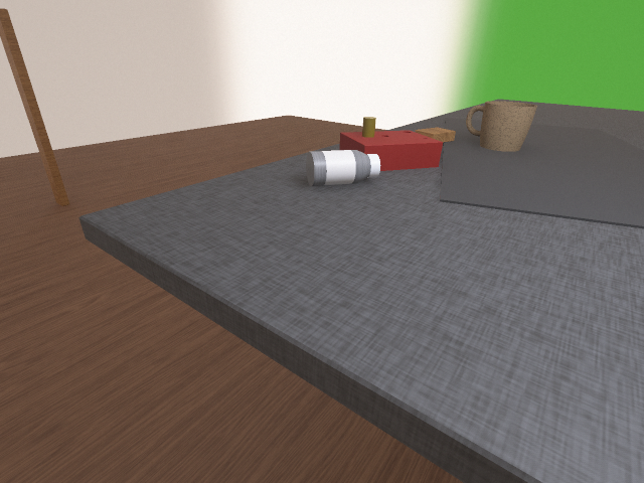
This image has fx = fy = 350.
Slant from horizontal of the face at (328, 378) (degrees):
90 deg
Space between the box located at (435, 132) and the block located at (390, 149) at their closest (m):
0.09 meters
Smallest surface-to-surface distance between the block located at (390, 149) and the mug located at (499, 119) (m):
0.15 meters
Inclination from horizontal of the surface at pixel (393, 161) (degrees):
90 deg
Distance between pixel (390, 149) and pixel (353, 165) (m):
0.10 meters
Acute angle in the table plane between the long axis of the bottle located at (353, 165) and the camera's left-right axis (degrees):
16 deg
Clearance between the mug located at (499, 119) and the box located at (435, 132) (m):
0.02 meters
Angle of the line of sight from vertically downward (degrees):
62 deg
